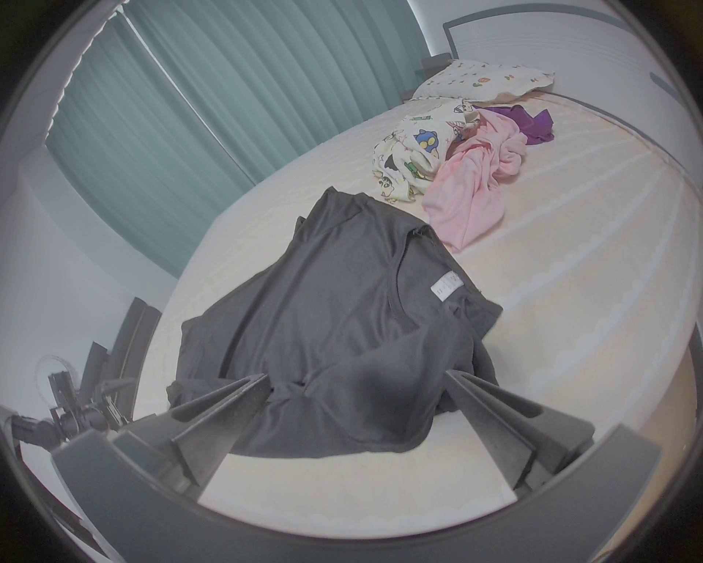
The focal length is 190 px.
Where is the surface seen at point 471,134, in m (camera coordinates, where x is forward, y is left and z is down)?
(0.254, -0.219, -0.267)

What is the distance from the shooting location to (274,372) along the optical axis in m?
0.214

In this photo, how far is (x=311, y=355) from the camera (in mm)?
208

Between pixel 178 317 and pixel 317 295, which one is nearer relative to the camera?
pixel 317 295

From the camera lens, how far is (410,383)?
13.6 cm

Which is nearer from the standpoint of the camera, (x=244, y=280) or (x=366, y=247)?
(x=366, y=247)

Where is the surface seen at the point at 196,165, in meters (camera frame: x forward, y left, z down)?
(1.138, 1.278, -0.963)

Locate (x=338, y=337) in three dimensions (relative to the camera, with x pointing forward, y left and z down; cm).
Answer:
(20.7, 1.3, 6.2)

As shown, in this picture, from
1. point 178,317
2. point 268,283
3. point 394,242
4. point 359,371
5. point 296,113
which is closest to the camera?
point 359,371

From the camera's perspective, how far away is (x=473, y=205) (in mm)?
186

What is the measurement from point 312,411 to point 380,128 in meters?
0.911

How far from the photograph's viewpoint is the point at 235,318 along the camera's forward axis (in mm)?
312

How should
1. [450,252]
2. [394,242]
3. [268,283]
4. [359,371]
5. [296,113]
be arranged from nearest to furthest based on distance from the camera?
[359,371], [450,252], [394,242], [268,283], [296,113]

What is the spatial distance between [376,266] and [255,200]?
86.0 cm

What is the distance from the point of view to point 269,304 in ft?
0.953

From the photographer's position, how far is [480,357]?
4.74 inches

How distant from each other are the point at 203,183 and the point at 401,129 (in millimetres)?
1777

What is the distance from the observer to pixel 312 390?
155 mm

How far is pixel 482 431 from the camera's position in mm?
55

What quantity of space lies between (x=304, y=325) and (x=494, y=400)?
0.217 m

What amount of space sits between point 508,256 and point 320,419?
260 millimetres

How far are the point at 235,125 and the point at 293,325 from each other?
1.631 metres

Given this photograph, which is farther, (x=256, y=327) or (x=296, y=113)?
(x=296, y=113)
